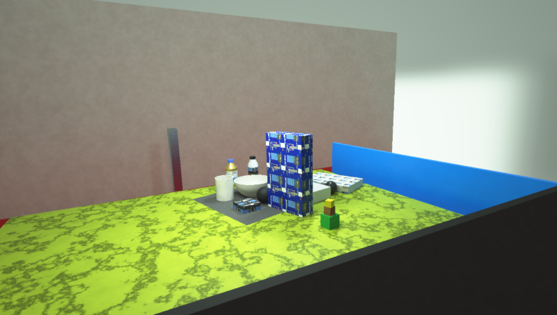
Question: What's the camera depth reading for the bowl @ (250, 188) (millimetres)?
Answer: 1284 millimetres

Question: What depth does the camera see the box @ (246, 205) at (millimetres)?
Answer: 1148 millimetres

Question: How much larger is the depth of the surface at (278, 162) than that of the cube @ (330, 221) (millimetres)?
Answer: 163 millimetres

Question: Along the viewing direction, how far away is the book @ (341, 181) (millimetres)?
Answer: 1423 millimetres

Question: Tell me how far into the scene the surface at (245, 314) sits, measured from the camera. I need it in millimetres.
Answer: 381 millimetres

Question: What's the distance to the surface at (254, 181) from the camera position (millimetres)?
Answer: 1439 millimetres

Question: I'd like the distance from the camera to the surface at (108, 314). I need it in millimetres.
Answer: 619 millimetres

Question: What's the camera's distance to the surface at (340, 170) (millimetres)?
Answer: 1807 millimetres

